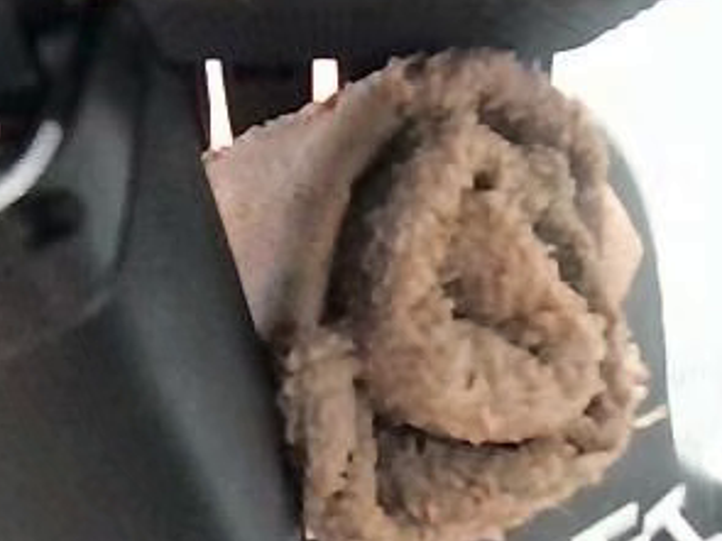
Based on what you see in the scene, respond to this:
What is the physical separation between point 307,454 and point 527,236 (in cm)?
3.4

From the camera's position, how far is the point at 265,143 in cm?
8.3

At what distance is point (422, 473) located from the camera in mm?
84

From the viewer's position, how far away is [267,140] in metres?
0.083

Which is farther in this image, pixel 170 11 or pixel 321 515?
pixel 321 515

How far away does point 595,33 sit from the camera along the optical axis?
75 mm

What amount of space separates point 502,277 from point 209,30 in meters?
0.038

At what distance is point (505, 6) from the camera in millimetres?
69

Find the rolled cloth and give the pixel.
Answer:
[461, 302]

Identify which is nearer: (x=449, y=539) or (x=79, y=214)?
(x=79, y=214)

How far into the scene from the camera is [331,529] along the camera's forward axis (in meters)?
0.085

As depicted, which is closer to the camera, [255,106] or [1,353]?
[1,353]

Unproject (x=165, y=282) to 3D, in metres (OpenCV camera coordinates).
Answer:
(-0.018, 0.001, 0.066)

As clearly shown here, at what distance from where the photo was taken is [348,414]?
0.265 feet

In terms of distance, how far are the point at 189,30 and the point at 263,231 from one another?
0.078 feet

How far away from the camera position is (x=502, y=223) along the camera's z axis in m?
0.077

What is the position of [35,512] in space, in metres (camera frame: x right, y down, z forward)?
(-0.032, 0.024, 0.071)
